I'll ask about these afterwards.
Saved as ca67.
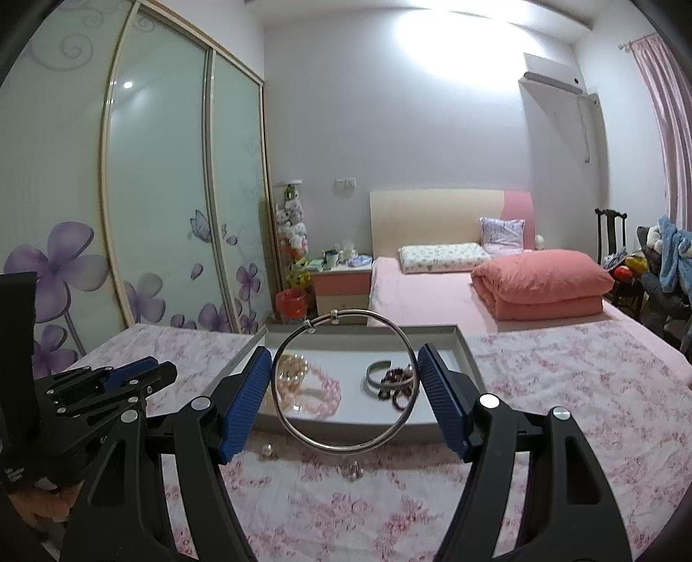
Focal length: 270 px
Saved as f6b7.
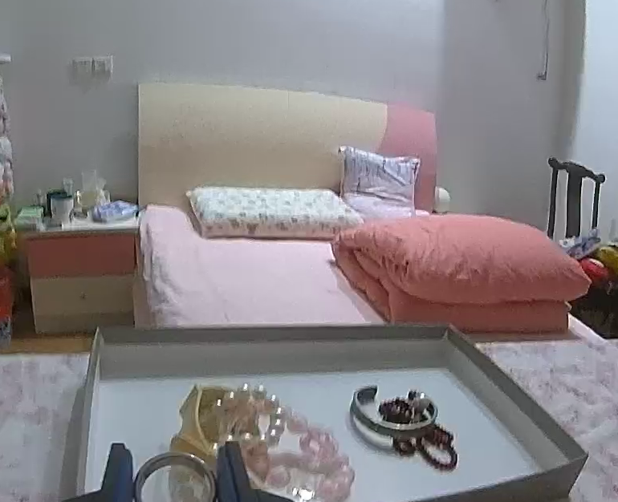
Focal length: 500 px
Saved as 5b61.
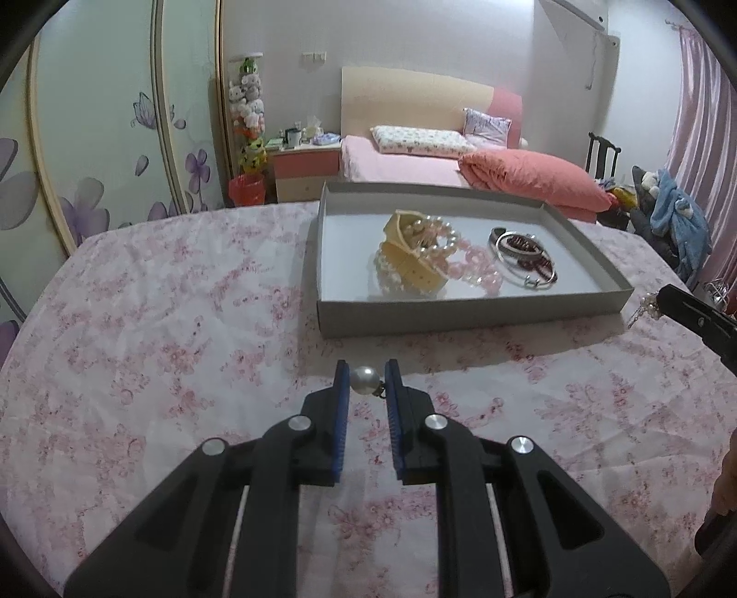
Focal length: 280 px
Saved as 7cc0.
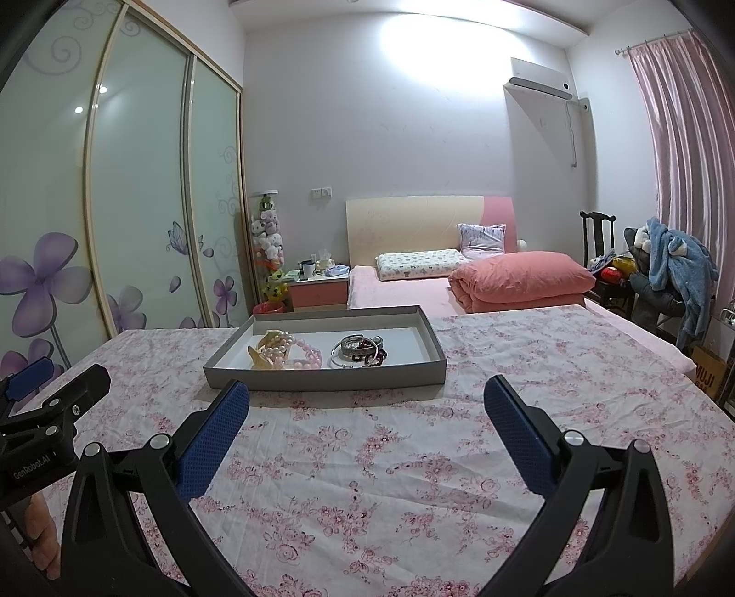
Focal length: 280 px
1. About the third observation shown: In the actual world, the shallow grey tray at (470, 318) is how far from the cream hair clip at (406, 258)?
~0.07 m
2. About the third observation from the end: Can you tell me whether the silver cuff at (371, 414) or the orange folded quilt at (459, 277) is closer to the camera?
the silver cuff
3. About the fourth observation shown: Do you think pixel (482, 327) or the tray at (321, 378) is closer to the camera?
the tray at (321, 378)
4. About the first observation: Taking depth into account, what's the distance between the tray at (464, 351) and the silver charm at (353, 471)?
~0.23 m
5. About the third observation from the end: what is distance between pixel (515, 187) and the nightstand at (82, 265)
~2.45 m
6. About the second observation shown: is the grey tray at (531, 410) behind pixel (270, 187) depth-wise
no
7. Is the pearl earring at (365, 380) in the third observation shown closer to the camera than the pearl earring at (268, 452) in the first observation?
yes
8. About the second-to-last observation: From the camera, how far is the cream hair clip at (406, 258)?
~0.21 m
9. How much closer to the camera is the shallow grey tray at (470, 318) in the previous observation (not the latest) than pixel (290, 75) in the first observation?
1.70 m
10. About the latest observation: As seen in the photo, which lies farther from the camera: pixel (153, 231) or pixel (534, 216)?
pixel (534, 216)
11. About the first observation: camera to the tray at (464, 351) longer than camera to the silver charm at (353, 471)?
yes
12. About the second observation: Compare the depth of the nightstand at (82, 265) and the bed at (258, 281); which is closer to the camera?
the bed
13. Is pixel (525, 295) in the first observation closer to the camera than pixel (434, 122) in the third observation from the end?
yes
